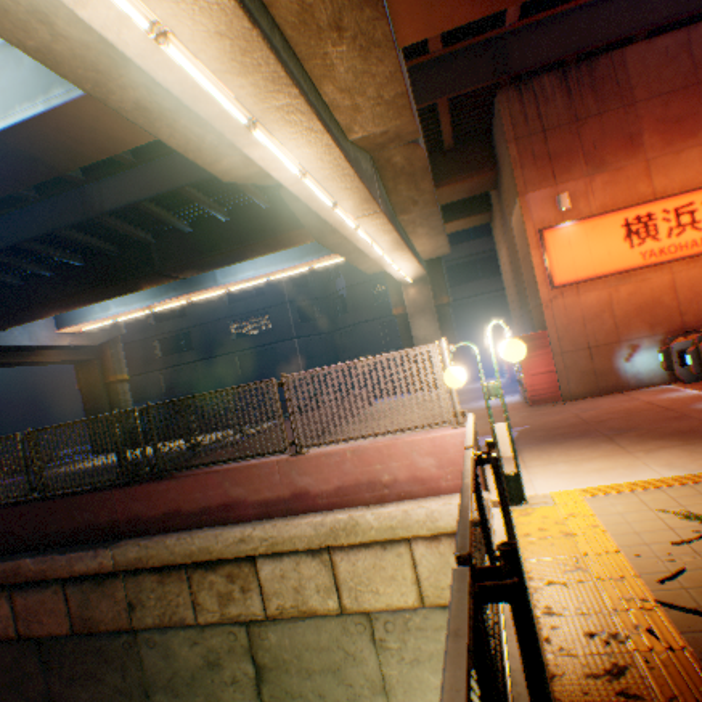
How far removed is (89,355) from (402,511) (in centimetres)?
3131

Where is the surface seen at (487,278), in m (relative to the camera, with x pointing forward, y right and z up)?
(38.68, 10.04, 5.28)

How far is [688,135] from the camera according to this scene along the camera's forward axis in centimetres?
1362

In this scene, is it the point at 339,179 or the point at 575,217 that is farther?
the point at 575,217

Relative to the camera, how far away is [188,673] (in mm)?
8019

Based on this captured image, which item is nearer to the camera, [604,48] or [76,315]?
[604,48]

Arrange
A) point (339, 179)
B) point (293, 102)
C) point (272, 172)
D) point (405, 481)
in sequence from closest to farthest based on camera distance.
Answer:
point (405, 481), point (293, 102), point (272, 172), point (339, 179)

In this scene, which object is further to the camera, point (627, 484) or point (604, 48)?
point (604, 48)

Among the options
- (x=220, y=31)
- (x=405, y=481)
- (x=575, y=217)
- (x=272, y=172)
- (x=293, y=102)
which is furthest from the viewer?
(x=575, y=217)

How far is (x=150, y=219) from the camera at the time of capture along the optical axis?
770 inches

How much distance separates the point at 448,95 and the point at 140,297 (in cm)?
1943

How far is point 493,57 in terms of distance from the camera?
14.8 m

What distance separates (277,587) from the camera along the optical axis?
7.61 m

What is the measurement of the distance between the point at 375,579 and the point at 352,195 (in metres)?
8.82

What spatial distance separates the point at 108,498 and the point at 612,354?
1267 cm

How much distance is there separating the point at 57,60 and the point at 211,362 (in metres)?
38.3

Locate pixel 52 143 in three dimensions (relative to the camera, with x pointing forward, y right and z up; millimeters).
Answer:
(10106, -5931, 4083)

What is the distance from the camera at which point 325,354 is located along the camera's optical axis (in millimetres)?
43677

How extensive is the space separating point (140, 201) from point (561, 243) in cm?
1344

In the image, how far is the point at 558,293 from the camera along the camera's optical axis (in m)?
14.4

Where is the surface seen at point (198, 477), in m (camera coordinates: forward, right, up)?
(8.12, -2.47, -2.05)

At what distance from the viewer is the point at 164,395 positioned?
44938mm

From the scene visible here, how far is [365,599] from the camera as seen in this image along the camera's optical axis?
287 inches
